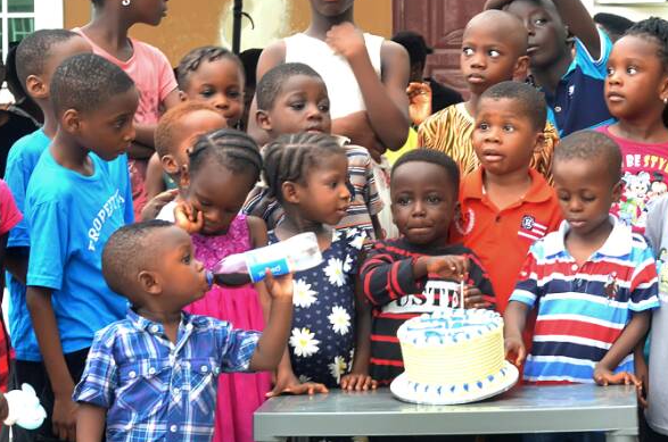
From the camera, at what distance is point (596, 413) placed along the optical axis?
13.6 ft

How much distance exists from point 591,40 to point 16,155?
7.65 ft

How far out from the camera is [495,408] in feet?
13.7

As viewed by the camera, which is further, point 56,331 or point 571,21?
point 571,21

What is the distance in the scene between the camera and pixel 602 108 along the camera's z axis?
575 cm

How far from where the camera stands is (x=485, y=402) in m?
4.32

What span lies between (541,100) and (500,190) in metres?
0.31

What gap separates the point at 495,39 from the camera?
209 inches

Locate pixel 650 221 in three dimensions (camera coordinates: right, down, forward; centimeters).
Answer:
(98, 0, 487)

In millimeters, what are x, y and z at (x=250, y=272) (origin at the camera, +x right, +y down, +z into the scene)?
(-229, 142, 4388)

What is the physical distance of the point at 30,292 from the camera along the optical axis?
4.59 metres

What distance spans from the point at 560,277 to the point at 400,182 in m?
0.56

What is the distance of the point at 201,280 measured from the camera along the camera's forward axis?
4.28m

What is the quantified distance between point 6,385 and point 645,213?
80.5 inches

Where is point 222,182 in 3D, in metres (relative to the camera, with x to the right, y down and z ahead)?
(-0.32, -0.11, 4.65)

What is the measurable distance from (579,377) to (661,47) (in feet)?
3.80

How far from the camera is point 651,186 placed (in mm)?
5052

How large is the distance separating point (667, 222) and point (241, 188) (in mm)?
1305

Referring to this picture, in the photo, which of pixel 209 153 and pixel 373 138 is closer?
pixel 209 153

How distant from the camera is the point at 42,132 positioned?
4.93m

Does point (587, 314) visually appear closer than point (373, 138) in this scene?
Yes
